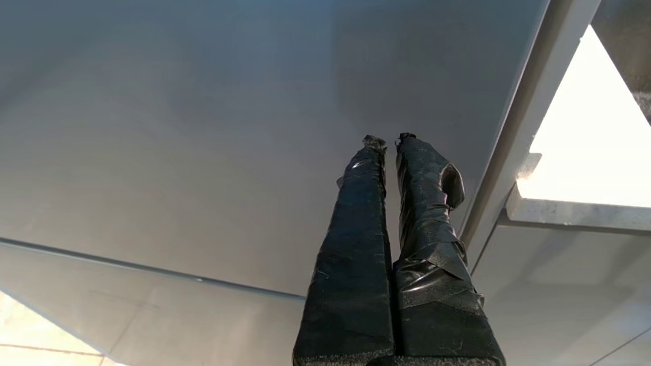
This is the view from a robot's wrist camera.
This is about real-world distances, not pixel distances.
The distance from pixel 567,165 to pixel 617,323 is 14.7 in.
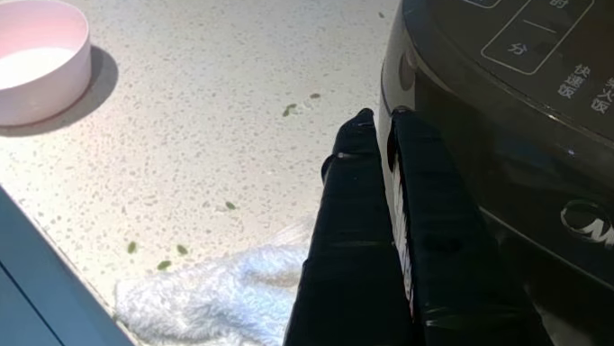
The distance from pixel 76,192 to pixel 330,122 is 7.3 in.
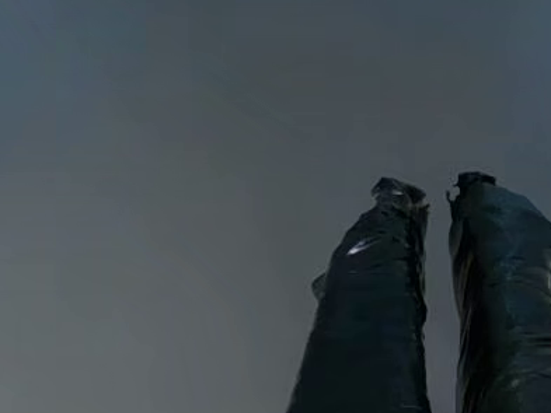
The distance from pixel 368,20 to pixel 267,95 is 1.3 in.
